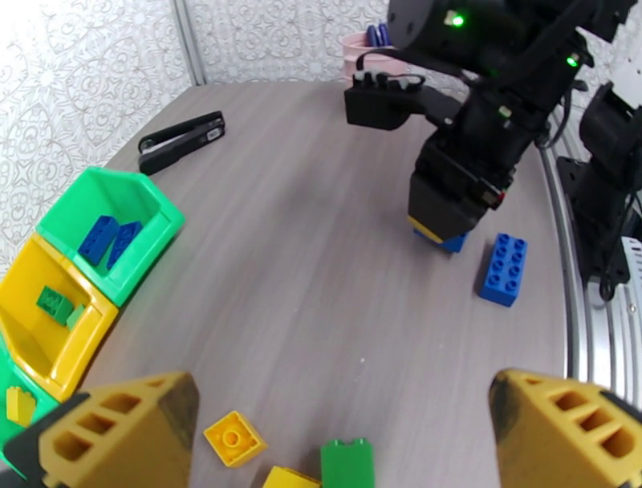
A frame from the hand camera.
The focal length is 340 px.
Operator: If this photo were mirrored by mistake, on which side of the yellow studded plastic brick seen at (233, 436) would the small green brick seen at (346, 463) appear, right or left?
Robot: Left
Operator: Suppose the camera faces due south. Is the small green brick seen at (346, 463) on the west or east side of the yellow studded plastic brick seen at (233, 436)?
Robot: West
